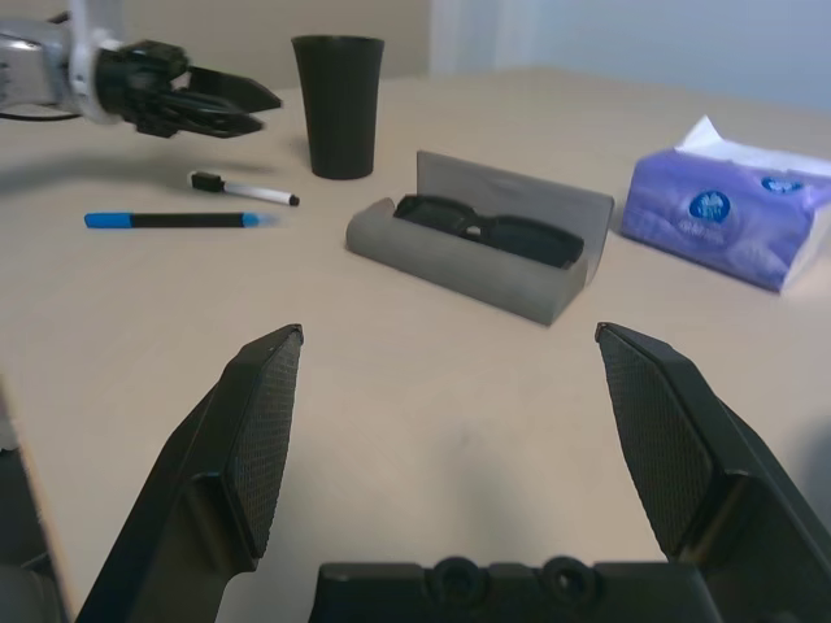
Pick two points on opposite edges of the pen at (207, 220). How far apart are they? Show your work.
Real size ≈ 14.4 cm
Edges: (85, 220), (275, 220)
Size in pixels = 275 - 85 = 190 px
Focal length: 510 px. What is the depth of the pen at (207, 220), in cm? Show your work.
Distance = focal length · real size / size in pixels = 510 · 14.4 / 190 = 38.7 cm
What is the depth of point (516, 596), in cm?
6.1
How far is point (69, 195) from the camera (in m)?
0.44
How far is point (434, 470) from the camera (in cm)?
22.4
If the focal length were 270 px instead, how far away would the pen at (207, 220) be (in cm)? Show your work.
Distance = focal length · real size / size in pixels = 270 · 14.4 / 190 = 20.5 cm
